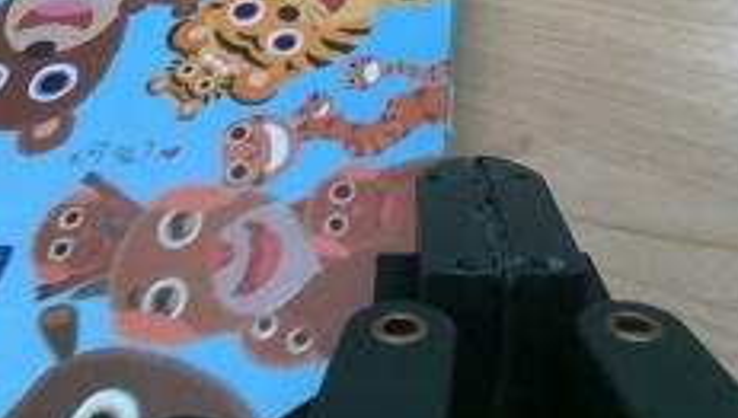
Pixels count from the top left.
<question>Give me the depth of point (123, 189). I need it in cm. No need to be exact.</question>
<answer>12 centimeters.</answer>
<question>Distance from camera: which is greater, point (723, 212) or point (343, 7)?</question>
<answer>Point (343, 7).</answer>
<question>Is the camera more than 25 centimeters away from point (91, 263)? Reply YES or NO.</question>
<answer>NO.</answer>
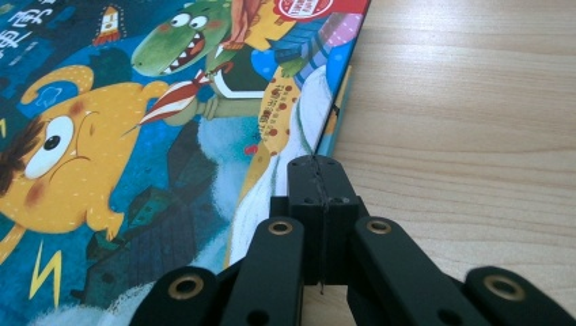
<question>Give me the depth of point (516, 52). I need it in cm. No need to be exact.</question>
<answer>16 centimeters.</answer>
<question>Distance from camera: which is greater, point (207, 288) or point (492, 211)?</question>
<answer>Point (492, 211).</answer>
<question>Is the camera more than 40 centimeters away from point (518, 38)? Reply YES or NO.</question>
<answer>NO.</answer>
